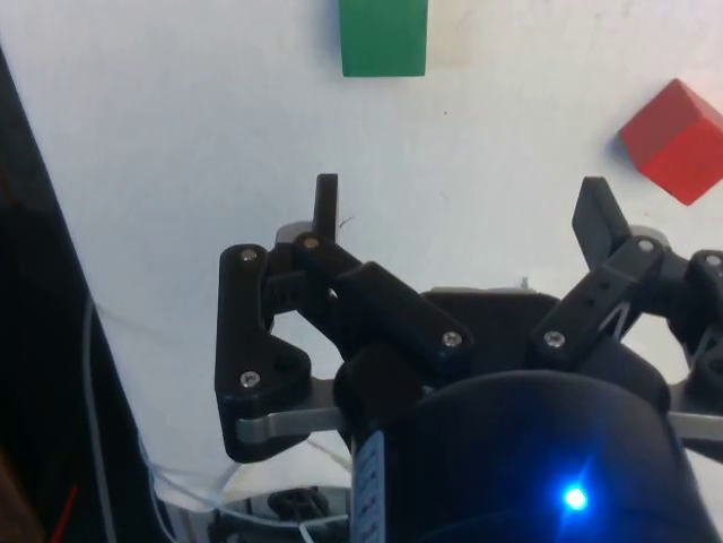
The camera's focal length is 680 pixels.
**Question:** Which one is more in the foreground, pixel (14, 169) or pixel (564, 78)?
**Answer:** pixel (564, 78)

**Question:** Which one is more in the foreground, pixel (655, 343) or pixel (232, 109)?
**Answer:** pixel (232, 109)

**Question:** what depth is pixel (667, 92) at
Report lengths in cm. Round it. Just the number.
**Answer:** 45

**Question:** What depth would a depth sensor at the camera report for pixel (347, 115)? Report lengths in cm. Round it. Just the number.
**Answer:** 48

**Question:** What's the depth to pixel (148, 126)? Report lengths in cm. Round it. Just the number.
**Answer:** 49

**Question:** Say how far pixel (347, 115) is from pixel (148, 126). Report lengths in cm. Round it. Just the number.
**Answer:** 14

